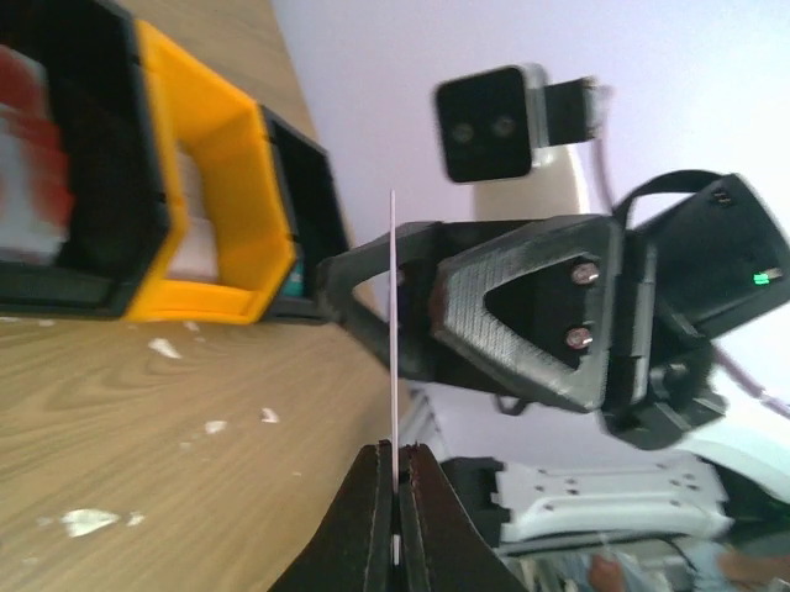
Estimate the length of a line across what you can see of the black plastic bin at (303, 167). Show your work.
Physical size ≈ 18.0 cm
Edges: (305, 137), (305, 322)
Apparent size = 322 - 137 = 185 px
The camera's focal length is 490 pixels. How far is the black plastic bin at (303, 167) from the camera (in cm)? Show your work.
Distance from the camera = focal length · physical size / apparent size = 490 · 18.0 / 185 = 47.7 cm
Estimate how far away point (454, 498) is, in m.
0.070
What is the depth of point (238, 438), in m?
0.381
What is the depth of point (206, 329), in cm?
38.4
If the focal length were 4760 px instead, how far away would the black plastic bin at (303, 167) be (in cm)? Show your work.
Distance from the camera = focal length · physical size / apparent size = 4760 · 18.0 / 185 = 463.1 cm
